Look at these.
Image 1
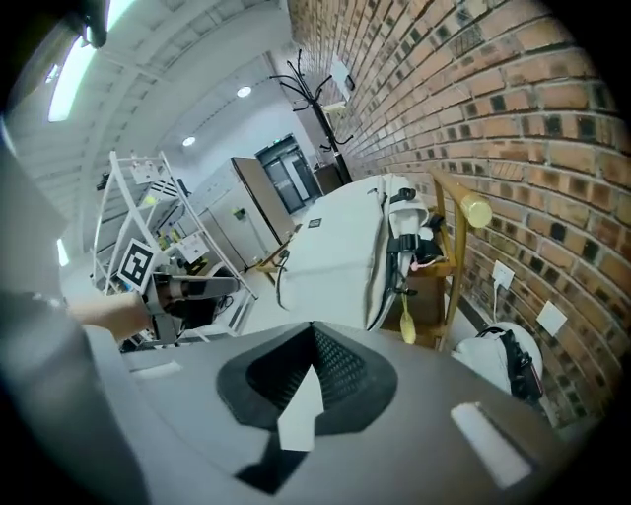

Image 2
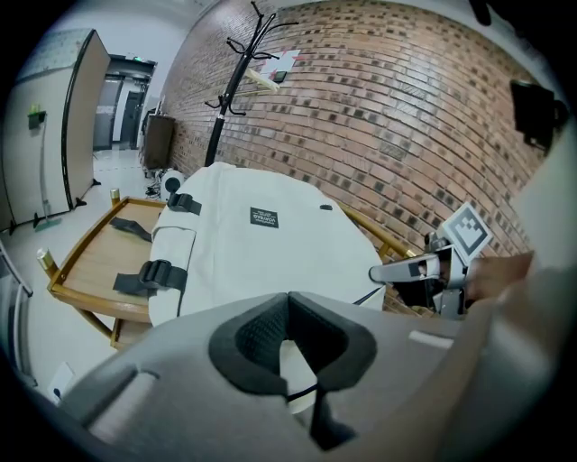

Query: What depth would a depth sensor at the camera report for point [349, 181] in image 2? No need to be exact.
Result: 624mm.
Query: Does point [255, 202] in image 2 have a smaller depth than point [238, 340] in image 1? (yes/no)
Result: No.
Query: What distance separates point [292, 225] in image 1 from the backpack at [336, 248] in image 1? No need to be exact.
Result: 3056mm.
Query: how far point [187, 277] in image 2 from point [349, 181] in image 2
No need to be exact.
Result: 711mm.
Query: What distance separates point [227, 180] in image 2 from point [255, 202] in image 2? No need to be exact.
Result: 87mm.
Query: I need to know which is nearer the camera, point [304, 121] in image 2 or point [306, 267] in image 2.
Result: Point [306, 267] in image 2.
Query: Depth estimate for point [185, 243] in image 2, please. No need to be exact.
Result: 150mm.
